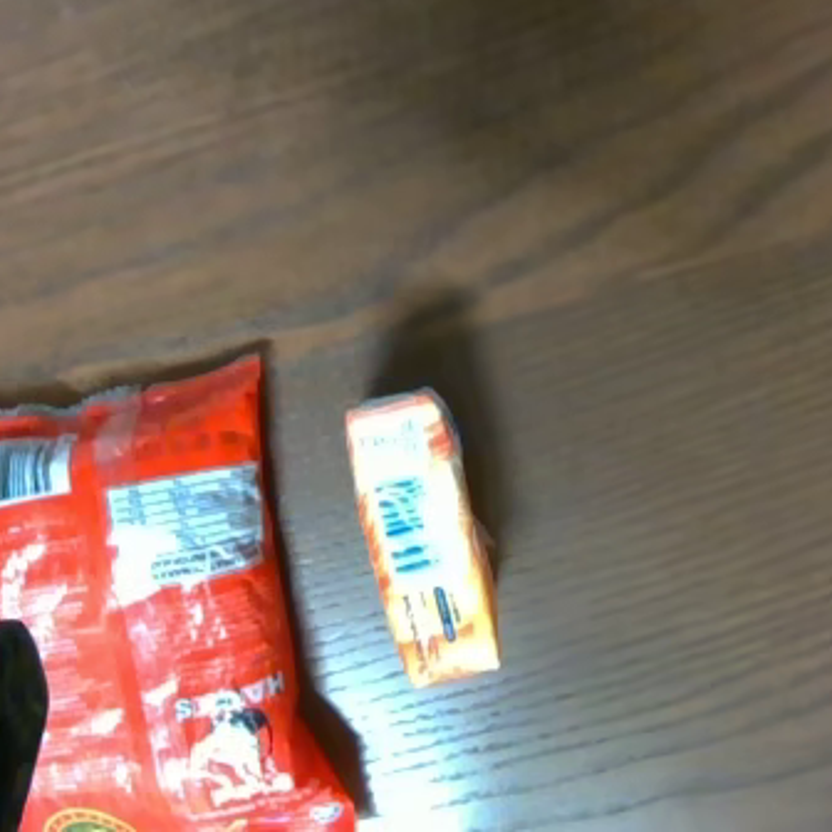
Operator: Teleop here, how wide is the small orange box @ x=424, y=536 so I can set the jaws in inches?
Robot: It's about 1.1 inches across.
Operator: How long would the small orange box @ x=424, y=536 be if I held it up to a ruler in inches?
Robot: I'd guess 3.0 inches.
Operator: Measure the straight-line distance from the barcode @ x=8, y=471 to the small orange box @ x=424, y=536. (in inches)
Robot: roughly 5.0 inches
